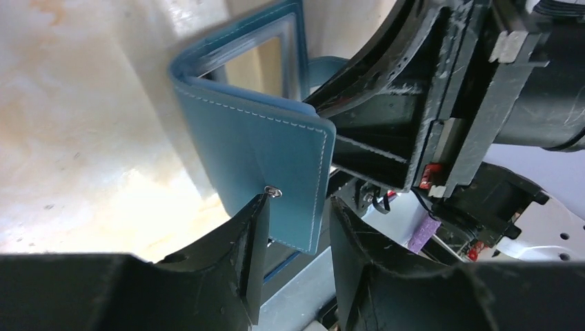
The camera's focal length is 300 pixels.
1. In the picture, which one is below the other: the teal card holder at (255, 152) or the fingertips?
The fingertips.
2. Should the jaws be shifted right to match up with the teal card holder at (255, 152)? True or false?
False.
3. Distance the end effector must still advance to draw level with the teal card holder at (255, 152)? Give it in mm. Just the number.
11
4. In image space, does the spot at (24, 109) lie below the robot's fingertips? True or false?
False.
